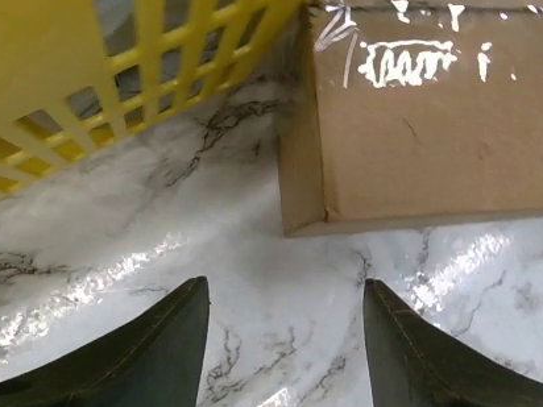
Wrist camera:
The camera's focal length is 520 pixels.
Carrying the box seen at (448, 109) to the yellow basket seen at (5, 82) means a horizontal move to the left in the frame.
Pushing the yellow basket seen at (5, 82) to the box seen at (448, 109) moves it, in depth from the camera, farther
